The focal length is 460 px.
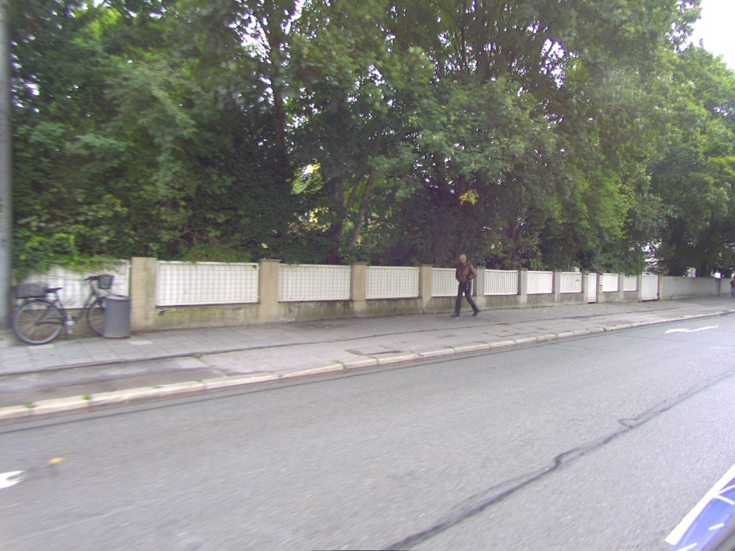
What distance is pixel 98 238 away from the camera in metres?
8.56

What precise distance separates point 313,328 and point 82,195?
5132mm

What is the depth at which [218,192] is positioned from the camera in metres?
9.57

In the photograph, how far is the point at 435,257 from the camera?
1599 centimetres

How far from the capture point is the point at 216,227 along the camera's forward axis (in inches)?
397

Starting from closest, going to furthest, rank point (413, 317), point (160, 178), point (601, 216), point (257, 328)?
point (160, 178) < point (257, 328) < point (413, 317) < point (601, 216)

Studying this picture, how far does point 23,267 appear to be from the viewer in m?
7.75

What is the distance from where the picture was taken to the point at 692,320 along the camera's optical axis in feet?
56.7

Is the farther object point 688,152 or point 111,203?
point 688,152

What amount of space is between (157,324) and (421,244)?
801 cm

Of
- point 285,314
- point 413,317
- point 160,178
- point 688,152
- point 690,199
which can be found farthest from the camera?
point 690,199

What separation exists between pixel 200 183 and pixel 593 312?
14663 millimetres

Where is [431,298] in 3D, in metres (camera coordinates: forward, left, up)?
(14.59, -2.05, -0.71)

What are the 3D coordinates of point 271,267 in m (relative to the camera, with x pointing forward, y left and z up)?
(10.88, 2.29, 0.19)

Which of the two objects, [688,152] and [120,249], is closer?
[120,249]

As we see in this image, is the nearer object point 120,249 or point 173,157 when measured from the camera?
point 173,157

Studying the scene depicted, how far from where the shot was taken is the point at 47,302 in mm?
7615

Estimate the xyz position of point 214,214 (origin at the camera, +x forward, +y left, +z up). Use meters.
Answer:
(9.82, 3.32, 1.27)

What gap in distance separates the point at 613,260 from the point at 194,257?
22.0m

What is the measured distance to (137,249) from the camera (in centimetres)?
903

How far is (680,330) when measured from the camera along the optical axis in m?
13.5

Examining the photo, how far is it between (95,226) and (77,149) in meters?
1.41

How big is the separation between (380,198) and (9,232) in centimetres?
889
